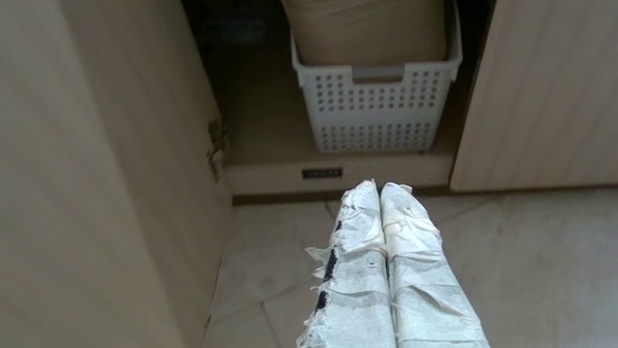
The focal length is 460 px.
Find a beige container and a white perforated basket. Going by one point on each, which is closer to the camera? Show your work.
Beige container: at (363, 12), depth: about 63.0 cm
White perforated basket: at (372, 104), depth: about 73.7 cm
Depths: 63.0 < 73.7
Answer: beige container
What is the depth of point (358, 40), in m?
0.664
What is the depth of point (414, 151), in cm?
84.9
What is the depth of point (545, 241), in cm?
81.6
